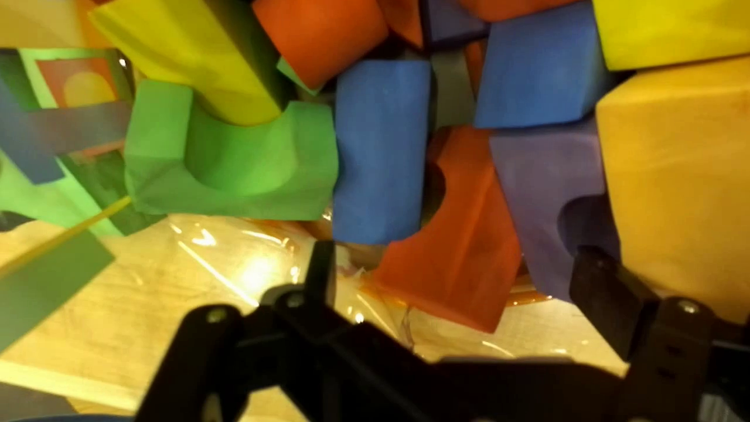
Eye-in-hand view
<question>Which way should a virtual pan shift the view, left or right, so that the amber block at <674, 188> drifts toward the edge?</question>
<answer>left</answer>
<question>To stack the purple block at <544, 170> on top of the amber block at <674, 188>, which way across the picture must the purple block at <544, 170> be moved, right or left?</question>
<answer>right</answer>
<question>To decrease the gap between the purple block at <544, 170> and the blue block at <381, 152> by moving only the purple block at <544, 170>, do I sweep it right or left in the image?</question>
<answer>left</answer>
